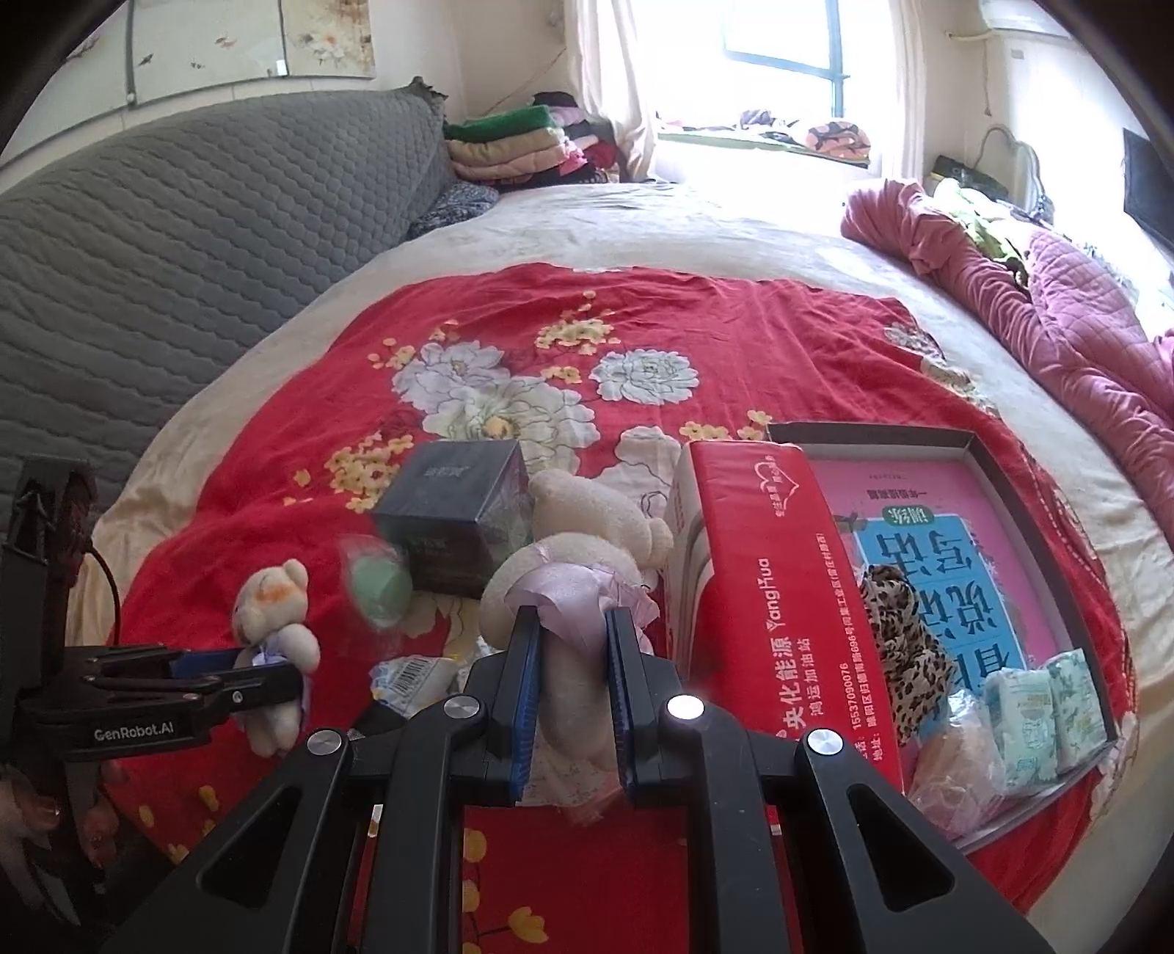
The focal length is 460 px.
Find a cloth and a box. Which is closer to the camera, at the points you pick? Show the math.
Cloth: at (532, 117), depth ~ 132.8 cm
Box: at (458, 508), depth ~ 24.0 cm
Comparison: 24.0 < 132.8
Answer: box
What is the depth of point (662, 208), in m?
1.052
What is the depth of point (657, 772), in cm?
6.7
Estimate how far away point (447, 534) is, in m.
0.242
